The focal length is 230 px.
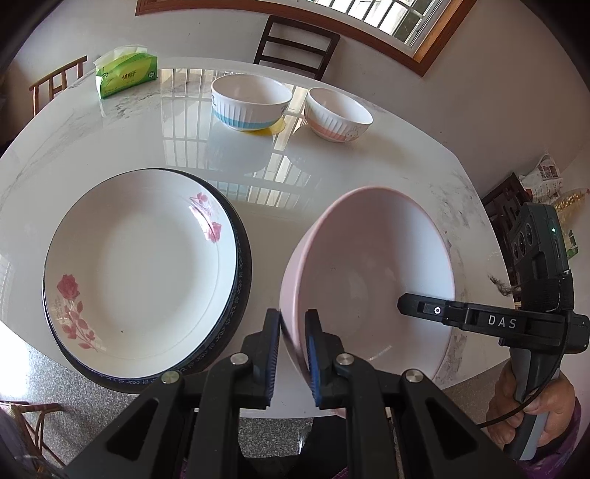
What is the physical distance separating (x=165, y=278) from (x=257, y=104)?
0.22 meters

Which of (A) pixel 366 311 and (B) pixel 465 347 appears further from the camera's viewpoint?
(B) pixel 465 347

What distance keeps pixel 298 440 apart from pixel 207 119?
104.9cm

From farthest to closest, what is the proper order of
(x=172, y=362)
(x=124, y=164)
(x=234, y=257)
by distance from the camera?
(x=124, y=164) > (x=234, y=257) > (x=172, y=362)

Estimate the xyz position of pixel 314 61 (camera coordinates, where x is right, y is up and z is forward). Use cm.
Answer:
(11.8, 95.3, 81.1)

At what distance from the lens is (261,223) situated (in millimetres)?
230

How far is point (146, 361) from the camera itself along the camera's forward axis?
0.12 metres

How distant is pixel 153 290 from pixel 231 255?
71mm

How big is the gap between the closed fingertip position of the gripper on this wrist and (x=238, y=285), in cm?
4.2

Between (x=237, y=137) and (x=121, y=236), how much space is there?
203 mm

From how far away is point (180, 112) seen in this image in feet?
0.90

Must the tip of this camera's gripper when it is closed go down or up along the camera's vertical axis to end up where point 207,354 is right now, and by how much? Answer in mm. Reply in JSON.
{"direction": "down", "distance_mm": 30}

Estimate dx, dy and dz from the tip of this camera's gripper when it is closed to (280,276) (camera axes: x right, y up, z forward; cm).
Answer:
(-1.0, 1.4, 8.0)

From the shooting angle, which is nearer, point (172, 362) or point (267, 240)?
point (172, 362)

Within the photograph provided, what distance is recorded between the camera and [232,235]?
0.534ft

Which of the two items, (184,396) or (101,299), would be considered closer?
(184,396)

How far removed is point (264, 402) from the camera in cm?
6.5

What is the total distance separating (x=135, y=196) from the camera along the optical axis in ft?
0.55

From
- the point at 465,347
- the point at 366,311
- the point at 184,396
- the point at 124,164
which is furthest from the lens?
the point at 465,347

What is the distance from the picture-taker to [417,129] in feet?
1.86

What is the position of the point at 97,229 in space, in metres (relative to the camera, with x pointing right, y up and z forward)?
(-0.174, 0.023, 0.147)

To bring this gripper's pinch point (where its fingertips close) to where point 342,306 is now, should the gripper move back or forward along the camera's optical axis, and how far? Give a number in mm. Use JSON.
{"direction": "forward", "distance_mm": 39}

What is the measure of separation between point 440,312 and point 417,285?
0.130ft

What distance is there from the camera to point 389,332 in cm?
17.3

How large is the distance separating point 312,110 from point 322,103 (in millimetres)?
70

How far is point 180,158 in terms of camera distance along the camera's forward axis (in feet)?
0.77

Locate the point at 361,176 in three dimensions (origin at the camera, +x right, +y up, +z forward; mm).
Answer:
(108, 120, 321)
